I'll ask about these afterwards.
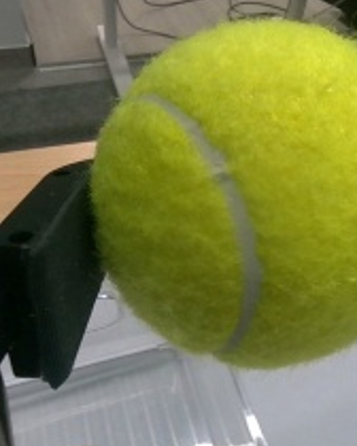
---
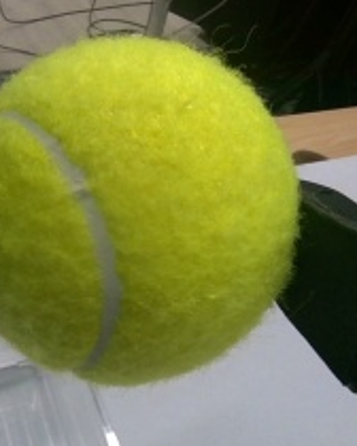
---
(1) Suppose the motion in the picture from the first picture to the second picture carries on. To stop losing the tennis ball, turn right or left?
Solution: Left.
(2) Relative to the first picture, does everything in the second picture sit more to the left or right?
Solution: Left.
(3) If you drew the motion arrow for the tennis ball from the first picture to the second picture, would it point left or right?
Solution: Left.
